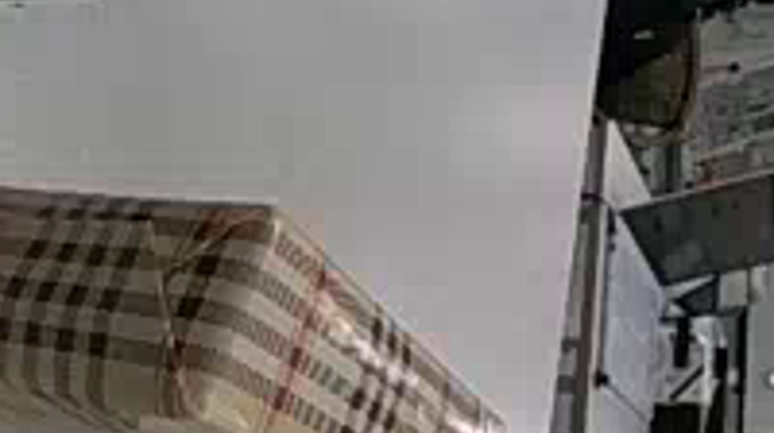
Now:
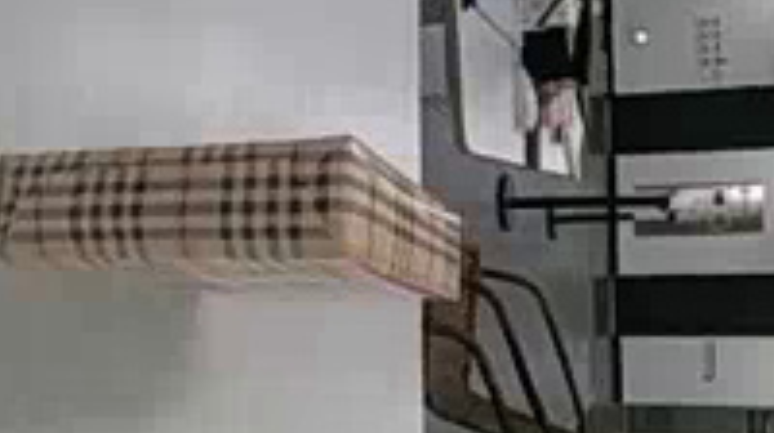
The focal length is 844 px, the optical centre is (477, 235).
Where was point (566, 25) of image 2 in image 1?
[700, 403]
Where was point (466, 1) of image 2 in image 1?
[599, 380]
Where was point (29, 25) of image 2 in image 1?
out of view
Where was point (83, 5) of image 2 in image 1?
out of view
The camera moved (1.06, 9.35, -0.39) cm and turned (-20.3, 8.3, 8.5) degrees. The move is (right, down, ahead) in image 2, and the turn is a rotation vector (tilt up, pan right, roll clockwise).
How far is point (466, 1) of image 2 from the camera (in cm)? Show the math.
Match in image 1: (599, 380)
Lens distortion: small
With the camera's turn undone = (599, 380) rotated by (20.3, -8.3, -8.5) degrees = (473, 68)
Disparity in y = 68 - 1 = 67 px
Pixels from centre = 68 - 235 = -167 px
Depth = (focal length × move down - pixels from centre × move ahead) / disparity = (844 × 9.35 - (-167) × (-0.39)) / 67 = (7891.4 - 65.13) / 67 = 7826.27 / 67 = 116.8 cm
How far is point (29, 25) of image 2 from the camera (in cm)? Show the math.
Match in image 1: out of view, so can't triangulate
Depth by eye ≈ 24.1 cm
